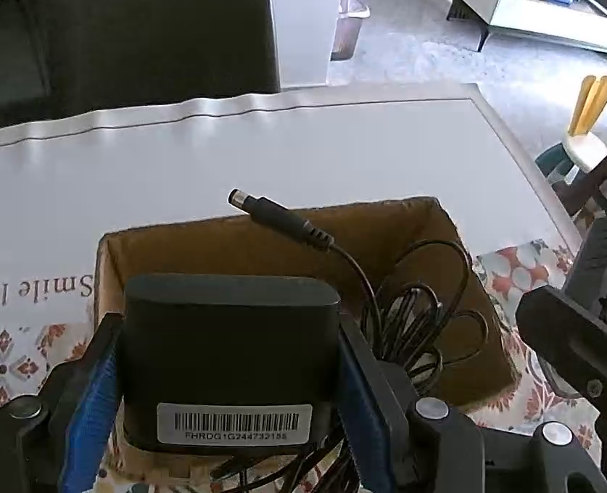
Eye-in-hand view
Query: Check whether the table near [160, 167] lies at a greater depth than the black power adapter near [229, 356].
[1] Yes
[2] No
Result: 1
Query: What's the camera depth reading for the spot at pixel [57, 259]?
[1] 21.6 centimeters
[2] 75.0 centimeters
[3] 139.8 centimeters
[4] 40.2 centimeters
Result: 4
Query: The spot at pixel [424, 489] nearer to the lens than the spot at pixel [457, 84]?
[1] Yes
[2] No
Result: 1
Query: Which one is closer to the lens, the spot at pixel [296, 60] or the spot at pixel [537, 266], in this image?
[1] the spot at pixel [296, 60]
[2] the spot at pixel [537, 266]
Result: 2
Query: Tell me the distance between the camera and the spot at pixel [273, 194].
[1] 48.9 centimeters
[2] 230.1 centimeters
[3] 106.1 centimeters
Result: 1
Query: How far does the spot at pixel [399, 53] lie from the point of view of this shot?
[1] 203.8 centimeters
[2] 322.0 centimeters
Result: 1
